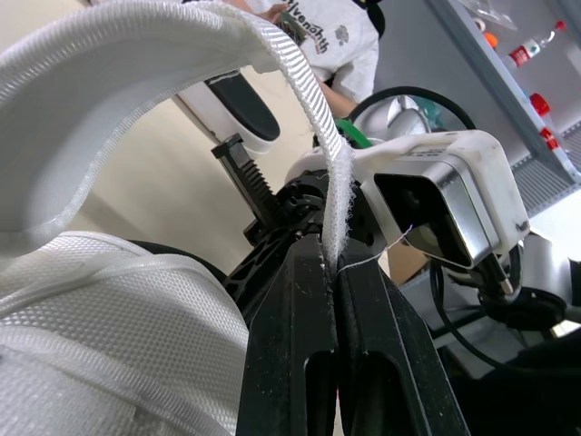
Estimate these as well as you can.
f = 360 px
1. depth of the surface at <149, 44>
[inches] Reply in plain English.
It's about 2.8 inches away.
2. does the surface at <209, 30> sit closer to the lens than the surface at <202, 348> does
Yes
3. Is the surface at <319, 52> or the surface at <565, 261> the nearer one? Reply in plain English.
The nearer one is the surface at <565, 261>.
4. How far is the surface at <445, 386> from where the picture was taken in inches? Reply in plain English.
2.2 inches, roughly.
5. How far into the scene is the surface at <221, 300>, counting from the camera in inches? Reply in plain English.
4.5 inches.
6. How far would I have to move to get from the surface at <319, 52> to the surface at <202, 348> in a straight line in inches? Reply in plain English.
approx 39.7 inches
